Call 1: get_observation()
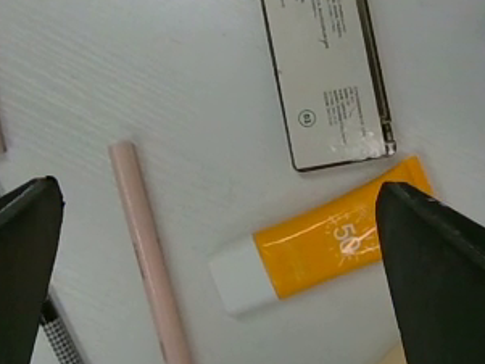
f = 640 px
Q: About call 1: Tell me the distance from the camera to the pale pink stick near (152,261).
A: 32.8 cm
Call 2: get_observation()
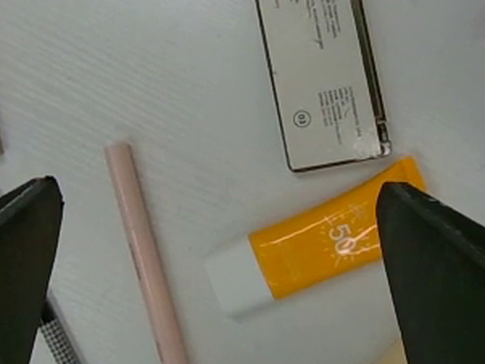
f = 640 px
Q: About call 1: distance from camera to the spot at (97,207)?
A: 33.4 cm
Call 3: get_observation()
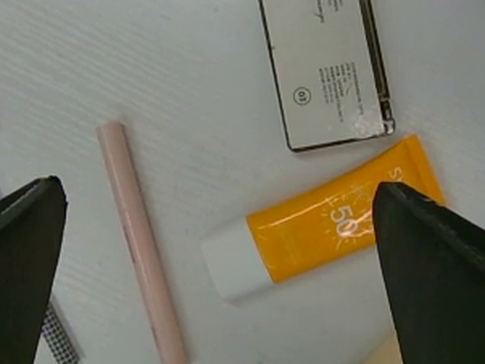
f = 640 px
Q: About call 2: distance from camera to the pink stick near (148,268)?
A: 32.9 cm
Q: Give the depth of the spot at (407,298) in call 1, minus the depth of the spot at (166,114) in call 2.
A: -19.9 cm
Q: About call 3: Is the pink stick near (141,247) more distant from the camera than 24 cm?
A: yes
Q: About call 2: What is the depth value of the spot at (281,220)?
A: 32.9 cm
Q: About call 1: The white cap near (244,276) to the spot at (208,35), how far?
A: 12.2 cm
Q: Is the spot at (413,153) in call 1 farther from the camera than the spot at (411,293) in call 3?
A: yes
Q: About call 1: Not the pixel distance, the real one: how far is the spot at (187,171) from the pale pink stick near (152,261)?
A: 4.9 cm
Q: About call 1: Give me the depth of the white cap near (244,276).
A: 31.8 cm
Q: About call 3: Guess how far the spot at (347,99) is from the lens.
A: 29.8 cm
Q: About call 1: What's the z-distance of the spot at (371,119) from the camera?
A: 31.2 cm
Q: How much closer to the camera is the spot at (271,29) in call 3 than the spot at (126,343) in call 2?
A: 4.5 cm
